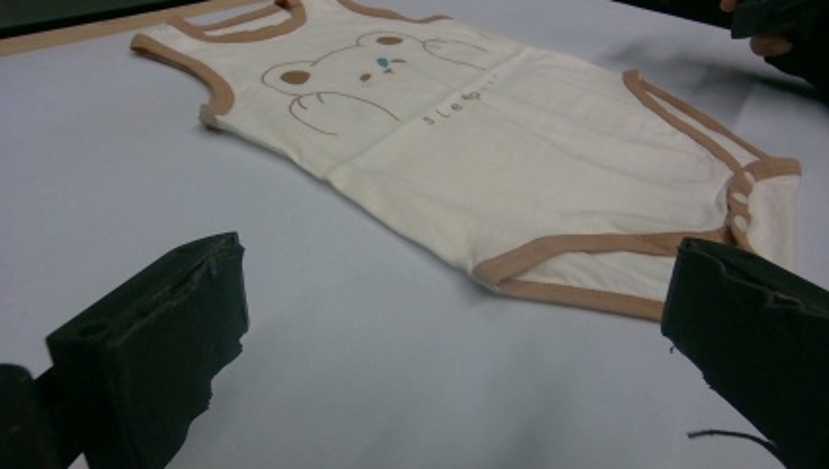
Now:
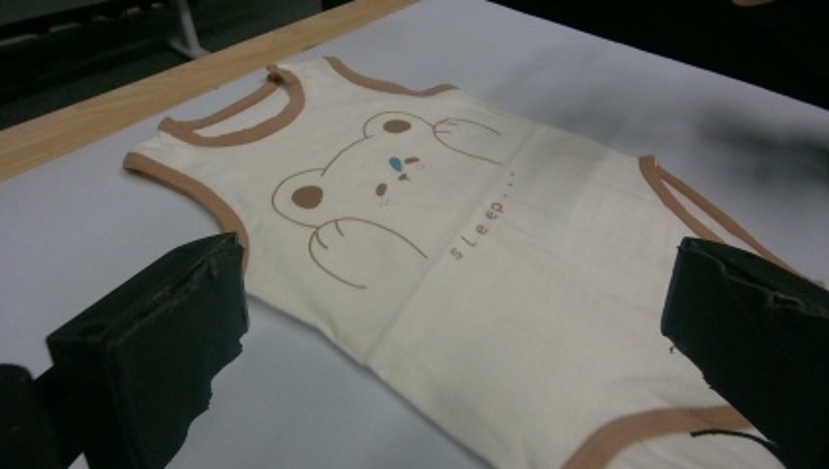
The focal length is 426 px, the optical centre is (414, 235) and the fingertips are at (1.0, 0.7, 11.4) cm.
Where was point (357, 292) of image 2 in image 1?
[327, 136]
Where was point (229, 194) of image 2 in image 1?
[223, 70]
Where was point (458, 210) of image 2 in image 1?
[436, 93]
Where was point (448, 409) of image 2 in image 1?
[398, 211]
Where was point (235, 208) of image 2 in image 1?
[227, 78]
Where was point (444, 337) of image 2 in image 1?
[405, 168]
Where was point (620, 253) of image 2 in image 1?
[593, 131]
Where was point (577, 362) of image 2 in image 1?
[534, 196]
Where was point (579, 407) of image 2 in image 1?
[529, 223]
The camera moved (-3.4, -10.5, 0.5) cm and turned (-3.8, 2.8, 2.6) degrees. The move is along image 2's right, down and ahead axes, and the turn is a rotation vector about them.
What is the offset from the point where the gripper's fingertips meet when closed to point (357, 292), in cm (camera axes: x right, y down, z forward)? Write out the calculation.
Match in image 1: (327, 136)
Lens distortion: small
Corrected for the turn = (327, 136) rotated by (3.8, -2.8, -2.6) degrees = (298, 109)
Parallax in y = 109 - 292 = -183 px
Pixels from centre = 109 - 235 = -126 px
Depth = (focal length · move down - pixels from centre · move ahead) / parallax = (426 · (-10.5) - (-126) · 0.5) / (-183) = (-4473 - (-63)) / (-183) = -4410 / (-183) = 24.1 cm
Right of the camera = (x - centre x) · depth / focal length = (357 - 414) · 24.1 / 426 = -3.2 cm
Down from the camera = (y - centre y) · depth / focal length = (292 - 235) · 24.1 / 426 = 3.2 cm
Offset = (right, down, depth) - fingertips = (-3.2, 3.2, 24.1) - (1.0, 0.7, 11.4) = (-4.2, 2.5, 12.7) cm
Would closing now pinch that exact spot? no
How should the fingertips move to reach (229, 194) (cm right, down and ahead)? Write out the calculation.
Match in image 1: (223, 70)
Lens distortion: small
Corrected for the turn = (223, 70) rotated by (3.8, -2.8, -2.6) degrees = (183, 42)
Parallax in y = 42 - 194 = -152 px
Pixels from centre = 42 - 235 = -193 px
Depth = (focal length · move down - pixels from centre · move ahead) / parallax = (426 · (-10.5) - (-193) · 0.5) / (-152) = (-4473 - (-96.5)) / (-152) = -4376.5 / (-152) = 28.8 cm
Right of the camera = (x - centre x) · depth / focal length = (229 - 414) · 28.8 / 426 = -12.5 cm
Down from the camera = (y - centre y) · depth / focal length = (194 - 235) · 28.8 / 426 = -2.8 cm
Offset = (right, down, depth) - fingertips = (-12.5, -2.8, 28.8) - (1.0, 0.7, 11.4) = (-13.5, -3.5, 17.4) cm
Would closing now pinch that exact spot? no
